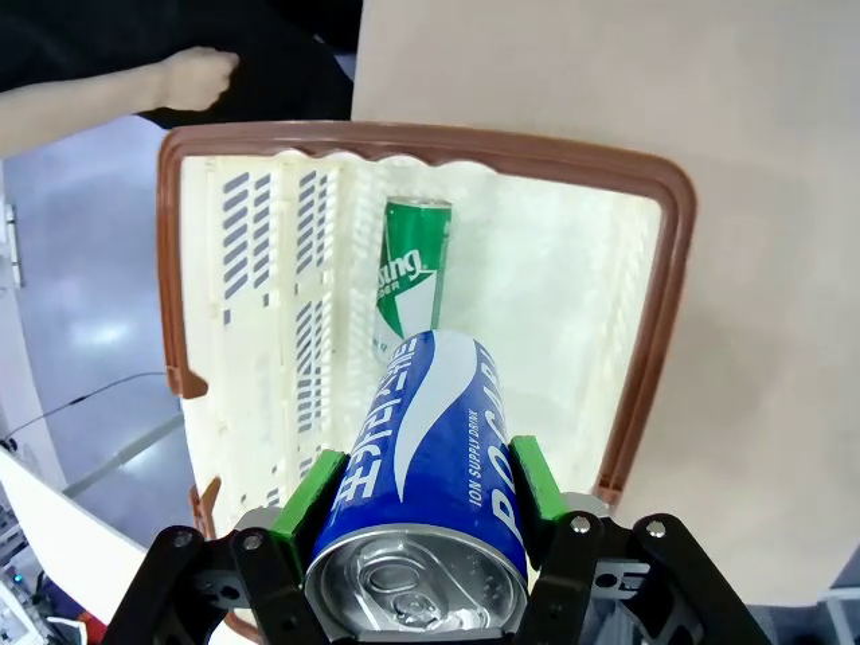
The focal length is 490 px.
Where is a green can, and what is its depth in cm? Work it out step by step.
Position in the image: (417, 222)
Edges: (377, 277), (443, 284)
Size in the image = √((443 - 377)² + (284 - 277)²) = 66 px
Actual size ≈ 5.0 cm
Depth = focal length × actual size / size in the image = 490 × 5.0 / 66 = 37.1 cm
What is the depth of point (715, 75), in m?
0.287
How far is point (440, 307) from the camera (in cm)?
38.7
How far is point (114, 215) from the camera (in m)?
1.707
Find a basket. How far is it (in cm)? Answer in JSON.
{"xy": [571, 231], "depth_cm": 35.9}
